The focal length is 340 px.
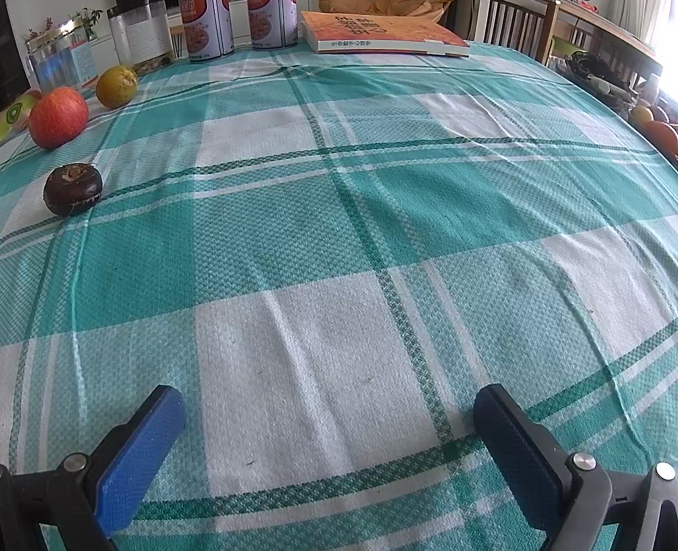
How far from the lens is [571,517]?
4.3 cm

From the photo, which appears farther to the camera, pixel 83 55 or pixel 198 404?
pixel 83 55

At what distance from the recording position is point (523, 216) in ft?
0.555

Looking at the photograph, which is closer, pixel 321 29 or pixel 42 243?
pixel 42 243

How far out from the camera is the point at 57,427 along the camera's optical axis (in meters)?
0.091

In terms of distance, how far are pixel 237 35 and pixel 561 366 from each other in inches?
20.06

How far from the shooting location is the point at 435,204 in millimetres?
171

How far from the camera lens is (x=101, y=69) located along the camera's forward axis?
0.331 meters

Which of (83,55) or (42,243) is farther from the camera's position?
(83,55)

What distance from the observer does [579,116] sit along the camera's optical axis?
28.7 centimetres

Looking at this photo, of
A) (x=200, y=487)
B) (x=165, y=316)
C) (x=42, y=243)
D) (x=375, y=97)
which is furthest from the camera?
(x=375, y=97)

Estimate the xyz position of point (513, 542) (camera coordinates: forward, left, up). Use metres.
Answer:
(0.075, -0.058, -0.085)

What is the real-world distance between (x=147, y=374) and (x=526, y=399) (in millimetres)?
142

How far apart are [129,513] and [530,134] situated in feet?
1.070

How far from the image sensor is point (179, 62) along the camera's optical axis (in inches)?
14.54

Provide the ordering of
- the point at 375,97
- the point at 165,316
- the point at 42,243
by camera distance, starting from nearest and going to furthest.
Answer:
1. the point at 165,316
2. the point at 42,243
3. the point at 375,97

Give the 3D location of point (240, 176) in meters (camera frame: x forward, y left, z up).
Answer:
(0.185, 0.056, 0.057)

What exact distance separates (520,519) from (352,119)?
0.247 m

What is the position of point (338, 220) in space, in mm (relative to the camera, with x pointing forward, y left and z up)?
(162, 0, 26)

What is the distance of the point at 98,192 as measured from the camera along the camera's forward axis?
170 millimetres

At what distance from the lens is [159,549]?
71mm

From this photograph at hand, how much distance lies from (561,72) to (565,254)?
68.6cm

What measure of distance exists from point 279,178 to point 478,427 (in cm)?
15.5
